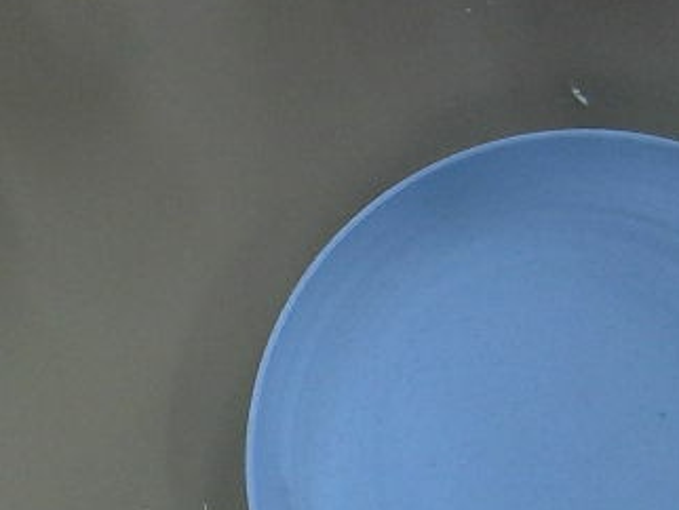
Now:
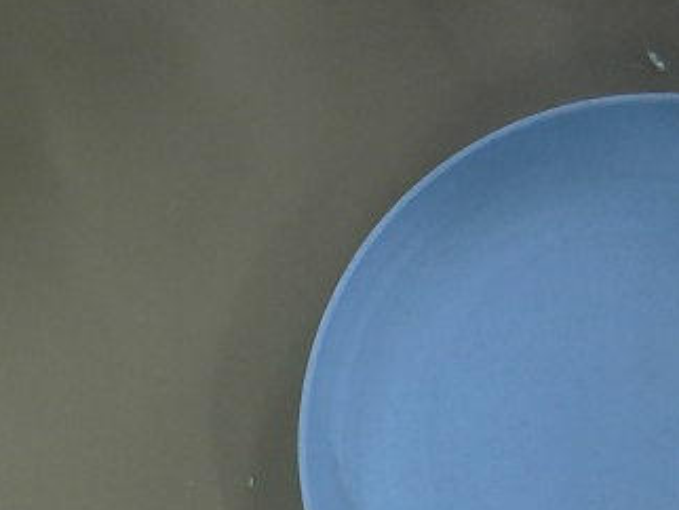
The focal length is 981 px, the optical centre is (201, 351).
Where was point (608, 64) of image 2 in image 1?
[535, 100]
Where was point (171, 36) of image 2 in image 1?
[119, 81]
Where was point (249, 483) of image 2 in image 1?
[203, 509]
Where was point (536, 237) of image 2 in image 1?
[471, 266]
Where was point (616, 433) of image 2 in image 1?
[553, 452]
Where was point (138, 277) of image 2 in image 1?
[92, 312]
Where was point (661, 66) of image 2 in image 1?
[585, 102]
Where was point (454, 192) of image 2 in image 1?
[390, 225]
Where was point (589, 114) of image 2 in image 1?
[515, 149]
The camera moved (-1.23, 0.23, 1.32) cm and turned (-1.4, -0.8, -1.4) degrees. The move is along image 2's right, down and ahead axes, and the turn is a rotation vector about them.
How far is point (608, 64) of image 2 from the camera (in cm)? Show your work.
In image 1: (535, 100)
Lens distortion: small
With the camera's turn undone = (535, 100) rotated by (1.4, 0.8, 1.4) degrees = (559, 82)
Shift in x = 559 - 608 = -49 px
Pixels from centre = 559 - 201 = 358 px
Depth = (focal length · move right - pixels from centre · move ahead) / shift = (981 · (-1.23) - 358 · 1.32) / (-49) = (-1206.63 - 472.56) / (-49) = -1679.19 / (-49) = 34.3 cm
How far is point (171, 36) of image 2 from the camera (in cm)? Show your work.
In image 1: (119, 81)
Lens distortion: small
With the camera's turn undone = (119, 81) rotated by (1.4, 0.8, 1.4) degrees = (139, 54)
Shift in x = 139 - 171 = -32 px
Pixels from centre = 139 - 201 = -62 px
Depth = (focal length · move right - pixels from centre · move ahead) / shift = (981 · (-1.23) - (-62) · 1.32) / (-32) = (-1206.63 - (-81.84)) / (-32) = -1124.79 / (-32) = 35.1 cm
